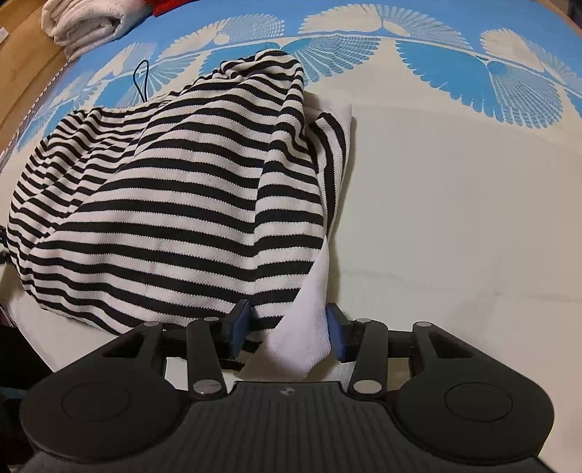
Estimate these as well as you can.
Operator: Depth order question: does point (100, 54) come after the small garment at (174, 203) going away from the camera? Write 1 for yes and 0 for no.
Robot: 1
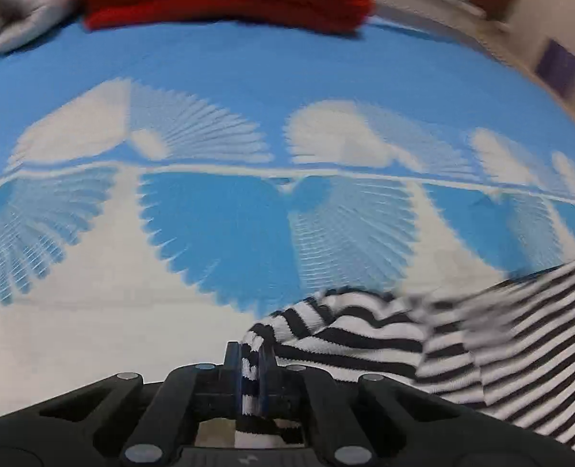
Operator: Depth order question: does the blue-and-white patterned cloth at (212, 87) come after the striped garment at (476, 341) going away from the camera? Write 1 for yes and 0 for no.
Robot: 1
